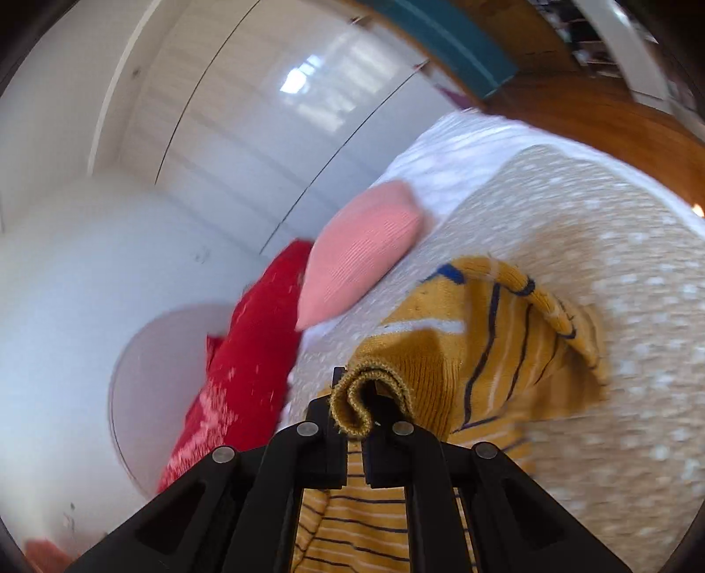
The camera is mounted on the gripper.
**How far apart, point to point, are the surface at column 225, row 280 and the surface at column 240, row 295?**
0.18 metres.

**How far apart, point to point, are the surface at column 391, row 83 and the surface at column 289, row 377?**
1.94 metres.

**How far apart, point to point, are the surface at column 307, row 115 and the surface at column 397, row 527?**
2.17 metres.

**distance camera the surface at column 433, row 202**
0.63 metres.

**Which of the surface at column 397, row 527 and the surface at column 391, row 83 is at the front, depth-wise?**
The surface at column 397, row 527.

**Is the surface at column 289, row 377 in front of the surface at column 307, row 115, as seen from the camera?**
Yes.

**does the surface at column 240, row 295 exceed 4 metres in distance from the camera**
No.

